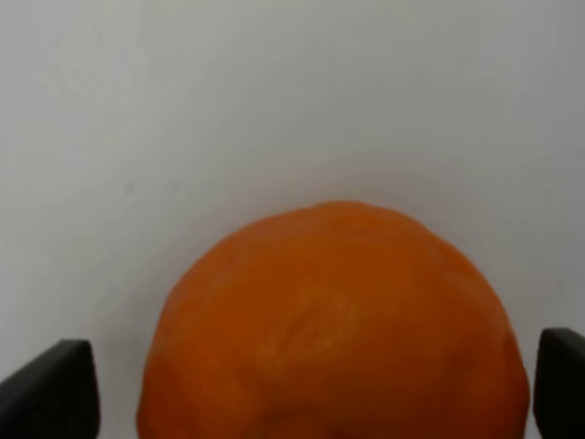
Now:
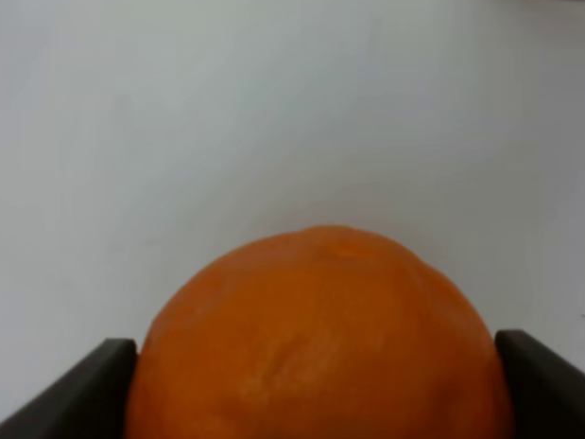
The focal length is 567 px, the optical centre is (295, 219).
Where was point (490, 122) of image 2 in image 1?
out of view
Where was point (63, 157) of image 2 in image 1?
[81, 65]
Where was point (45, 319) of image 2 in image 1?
[30, 277]
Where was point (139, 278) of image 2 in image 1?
[159, 235]
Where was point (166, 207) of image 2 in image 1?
[206, 147]
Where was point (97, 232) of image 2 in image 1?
[113, 170]
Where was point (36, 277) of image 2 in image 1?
[24, 222]
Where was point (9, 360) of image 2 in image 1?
out of view
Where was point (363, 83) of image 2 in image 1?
[473, 15]
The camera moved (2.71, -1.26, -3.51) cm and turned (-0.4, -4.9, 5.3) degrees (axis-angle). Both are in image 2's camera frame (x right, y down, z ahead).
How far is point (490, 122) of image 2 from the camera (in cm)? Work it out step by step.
In image 1: out of view, so can't triangulate
Depth ≈ 16.4 cm
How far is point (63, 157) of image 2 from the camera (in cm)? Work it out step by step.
In image 1: (81, 65)
Lens distortion: small
With the camera's turn undone = (81, 65) rotated by (0.4, 4.9, -5.3) degrees = (121, 83)
Shift in y = 83 - 157 = -74 px
Pixels from centre = 83 - 219 = -136 px
Depth = (focal length × move down - pixels from centre × move ahead) / shift = (567 × (-1.26) - (-136) × (-3.51)) / (-74) = (-714.42 - 477.36) / (-74) = -1191.78 / (-74) = 16.1 cm
